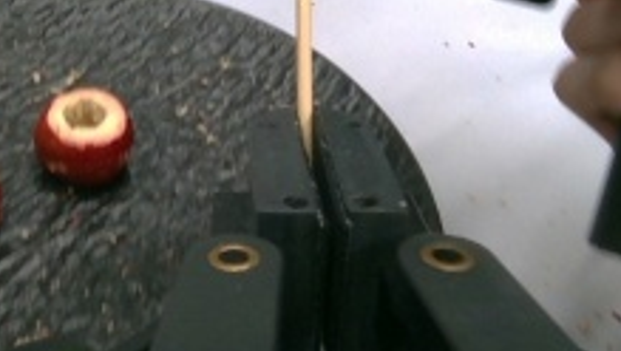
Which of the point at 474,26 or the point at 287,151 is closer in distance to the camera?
the point at 287,151

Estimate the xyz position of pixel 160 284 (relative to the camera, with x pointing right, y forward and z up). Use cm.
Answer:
(-4.4, 17.8, -3.2)

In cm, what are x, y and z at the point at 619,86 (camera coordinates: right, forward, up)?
(6.9, 14.6, 2.1)

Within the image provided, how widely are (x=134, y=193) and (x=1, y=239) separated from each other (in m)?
0.043

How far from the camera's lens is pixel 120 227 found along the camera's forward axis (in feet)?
0.612

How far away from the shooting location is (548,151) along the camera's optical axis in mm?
284

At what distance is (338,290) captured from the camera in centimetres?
8.1

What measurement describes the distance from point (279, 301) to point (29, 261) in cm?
13.0

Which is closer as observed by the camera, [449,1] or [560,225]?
[560,225]

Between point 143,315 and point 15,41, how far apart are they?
11.8 centimetres

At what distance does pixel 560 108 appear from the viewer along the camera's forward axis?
0.309 meters

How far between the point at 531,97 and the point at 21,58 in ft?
0.762

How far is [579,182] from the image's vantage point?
0.275m

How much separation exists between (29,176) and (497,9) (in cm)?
27.7

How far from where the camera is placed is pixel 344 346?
8.2cm

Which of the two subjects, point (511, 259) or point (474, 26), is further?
point (474, 26)

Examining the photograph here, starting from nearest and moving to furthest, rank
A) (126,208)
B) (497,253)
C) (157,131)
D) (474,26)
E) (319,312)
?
(319,312)
(126,208)
(157,131)
(497,253)
(474,26)

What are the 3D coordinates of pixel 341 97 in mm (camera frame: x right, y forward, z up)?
(11, 237, 30)

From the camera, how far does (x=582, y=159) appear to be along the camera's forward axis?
0.938 feet

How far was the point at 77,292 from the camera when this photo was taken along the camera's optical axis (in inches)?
6.63

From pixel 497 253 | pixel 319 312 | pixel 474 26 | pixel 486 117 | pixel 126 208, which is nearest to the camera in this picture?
pixel 319 312

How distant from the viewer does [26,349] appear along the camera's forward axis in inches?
2.39

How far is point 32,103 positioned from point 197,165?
0.062m
